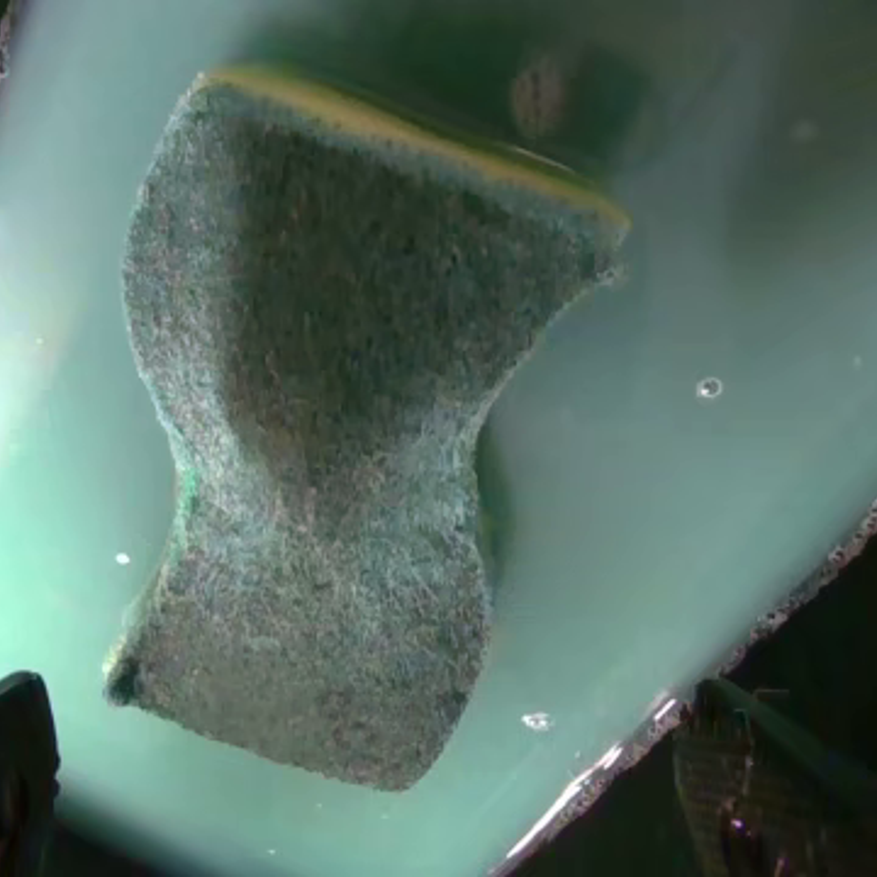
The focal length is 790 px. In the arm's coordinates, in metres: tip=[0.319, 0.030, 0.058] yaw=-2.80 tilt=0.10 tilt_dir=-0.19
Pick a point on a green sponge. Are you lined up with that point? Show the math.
Green sponge: pixel (325, 427)
Going straight down, the gripper lands at: (385, 508)
Gap right in the image ~ -0.011 m
Gap up in the image ~ 0.017 m
Image right, in the arm's axes = (cos(yaw), sin(yaw)) = (cos(-2.80), sin(-2.80)) = (-0.942, -0.335)
Image up, in the arm's axes = (-sin(yaw), cos(yaw)) = (0.335, -0.942)
Move = gap right * image right + gap up * image up = -0.011 * (-0.942, -0.335) + 0.017 * (0.335, -0.942) = (0.016, -0.012) m
Goal = tip + move = (0.319, 0.030) + (0.016, -0.012) = (0.335, 0.018) m
Length of the move = sqrt(0.016**2 + (-0.012)**2) = 0.02000 m
Lined up (within 0.02 m)? 0.02000 >= 0.02, so no
